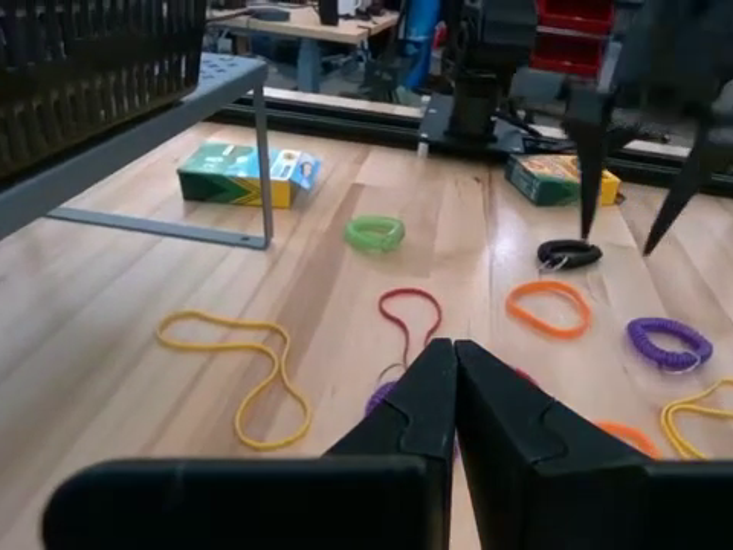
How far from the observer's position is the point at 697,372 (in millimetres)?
299

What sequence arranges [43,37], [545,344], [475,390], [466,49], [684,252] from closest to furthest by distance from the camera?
1. [475,390]
2. [43,37]
3. [545,344]
4. [684,252]
5. [466,49]

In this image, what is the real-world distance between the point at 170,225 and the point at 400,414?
0.38 m

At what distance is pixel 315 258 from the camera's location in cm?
38.7

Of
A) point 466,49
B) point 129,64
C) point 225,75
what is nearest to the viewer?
point 129,64

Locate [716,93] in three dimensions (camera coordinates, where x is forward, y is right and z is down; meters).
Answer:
(0.261, 0.197, -0.102)

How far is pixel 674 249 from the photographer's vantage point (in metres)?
0.43

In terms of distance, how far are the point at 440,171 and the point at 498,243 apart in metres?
0.15

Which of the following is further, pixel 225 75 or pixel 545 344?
pixel 545 344

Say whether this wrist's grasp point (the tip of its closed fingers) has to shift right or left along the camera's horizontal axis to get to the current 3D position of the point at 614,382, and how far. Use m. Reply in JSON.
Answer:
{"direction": "right", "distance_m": 0.132}

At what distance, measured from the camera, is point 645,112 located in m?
0.29

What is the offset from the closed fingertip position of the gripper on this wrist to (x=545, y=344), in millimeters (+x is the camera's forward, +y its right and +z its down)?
(208, 98, 26)

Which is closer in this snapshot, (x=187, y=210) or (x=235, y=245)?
(x=235, y=245)

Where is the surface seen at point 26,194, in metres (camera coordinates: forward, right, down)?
(0.163, -0.105, -0.025)

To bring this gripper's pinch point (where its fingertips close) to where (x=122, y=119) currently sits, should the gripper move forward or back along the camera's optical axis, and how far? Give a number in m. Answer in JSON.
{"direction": "forward", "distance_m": 0.091}

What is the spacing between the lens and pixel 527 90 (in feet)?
1.01

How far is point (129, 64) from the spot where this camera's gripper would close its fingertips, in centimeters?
16.8

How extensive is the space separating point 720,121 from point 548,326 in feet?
0.52

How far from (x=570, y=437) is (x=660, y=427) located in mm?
252

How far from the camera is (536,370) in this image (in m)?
0.29

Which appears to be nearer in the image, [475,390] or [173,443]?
[475,390]

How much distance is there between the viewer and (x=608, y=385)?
28.7cm

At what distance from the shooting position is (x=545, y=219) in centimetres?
46.8

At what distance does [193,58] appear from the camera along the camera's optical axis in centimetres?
23.1

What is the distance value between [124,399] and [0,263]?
0.17 m

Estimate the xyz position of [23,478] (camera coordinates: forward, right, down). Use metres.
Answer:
(0.228, -0.149, 0.089)

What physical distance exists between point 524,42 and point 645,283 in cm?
28.4
